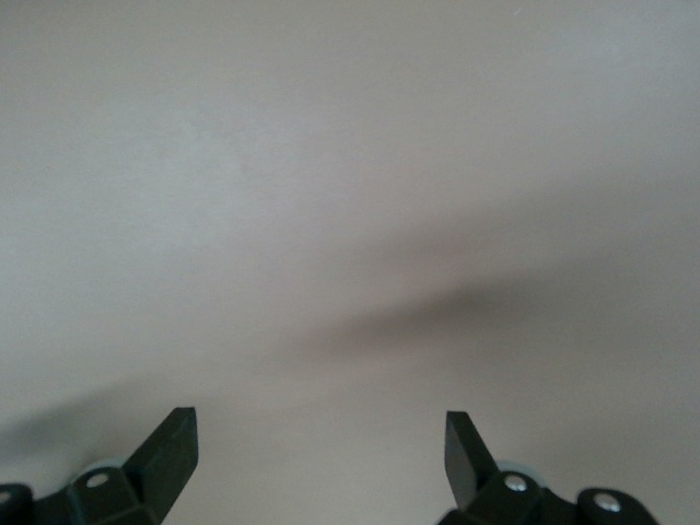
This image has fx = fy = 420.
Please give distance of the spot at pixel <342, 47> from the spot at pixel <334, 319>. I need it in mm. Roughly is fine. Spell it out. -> Two hundred twenty-eight millimetres.
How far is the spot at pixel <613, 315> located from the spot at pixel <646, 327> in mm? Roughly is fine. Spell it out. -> Thirty-four millimetres.
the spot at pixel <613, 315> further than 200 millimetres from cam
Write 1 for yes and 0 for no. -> 1
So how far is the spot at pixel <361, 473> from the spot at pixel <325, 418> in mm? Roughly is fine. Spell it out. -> Sixty-six millimetres.
